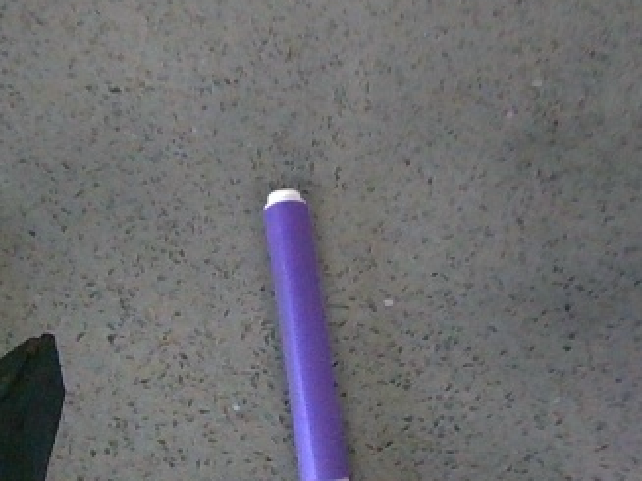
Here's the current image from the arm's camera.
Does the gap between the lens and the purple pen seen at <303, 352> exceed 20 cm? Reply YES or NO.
YES
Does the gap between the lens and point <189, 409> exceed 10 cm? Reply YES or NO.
YES
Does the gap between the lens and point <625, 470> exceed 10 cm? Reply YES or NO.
YES
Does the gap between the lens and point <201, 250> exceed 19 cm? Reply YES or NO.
YES
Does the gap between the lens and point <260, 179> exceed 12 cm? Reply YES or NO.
YES
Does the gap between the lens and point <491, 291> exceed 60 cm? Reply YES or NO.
NO
